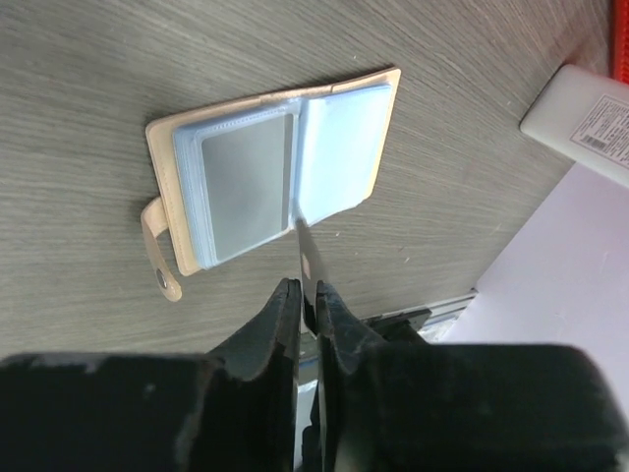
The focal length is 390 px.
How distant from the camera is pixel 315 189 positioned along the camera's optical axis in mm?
257

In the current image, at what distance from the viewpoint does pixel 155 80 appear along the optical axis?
0.161m

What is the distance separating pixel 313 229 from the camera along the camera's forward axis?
0.982 ft

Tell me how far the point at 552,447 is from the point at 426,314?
624 millimetres

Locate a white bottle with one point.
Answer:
(580, 118)

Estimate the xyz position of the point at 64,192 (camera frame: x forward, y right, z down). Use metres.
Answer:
(0.167, -0.110, -0.020)

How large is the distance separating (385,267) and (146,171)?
11.87 inches

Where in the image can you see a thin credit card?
(303, 246)

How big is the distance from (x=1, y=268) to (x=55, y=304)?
0.036 metres

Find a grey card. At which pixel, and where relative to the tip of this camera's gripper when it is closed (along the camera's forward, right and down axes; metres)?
(246,182), offset (0.064, -0.035, -0.049)

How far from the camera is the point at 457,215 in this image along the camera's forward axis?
1.524ft

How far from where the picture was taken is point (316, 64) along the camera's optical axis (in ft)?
0.673

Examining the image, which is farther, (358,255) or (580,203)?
(580,203)

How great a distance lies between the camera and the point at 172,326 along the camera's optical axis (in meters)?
0.270

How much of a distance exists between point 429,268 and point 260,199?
1.180ft

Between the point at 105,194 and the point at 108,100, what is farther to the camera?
the point at 105,194

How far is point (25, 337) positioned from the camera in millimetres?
201

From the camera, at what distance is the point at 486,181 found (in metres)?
0.453

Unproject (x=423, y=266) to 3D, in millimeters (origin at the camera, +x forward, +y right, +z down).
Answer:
(505, 141, 38)
